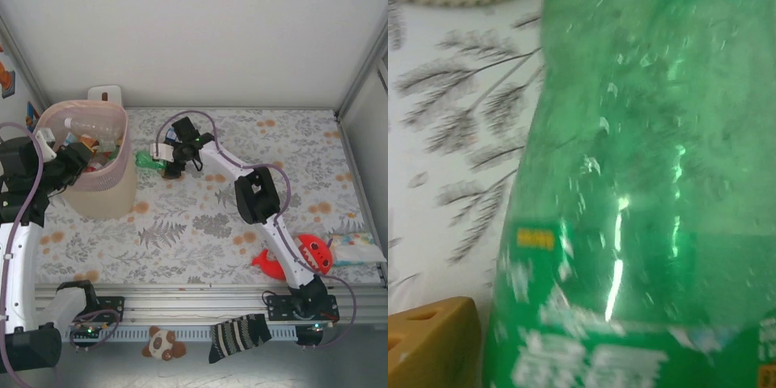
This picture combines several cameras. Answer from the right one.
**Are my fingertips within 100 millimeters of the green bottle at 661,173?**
Yes

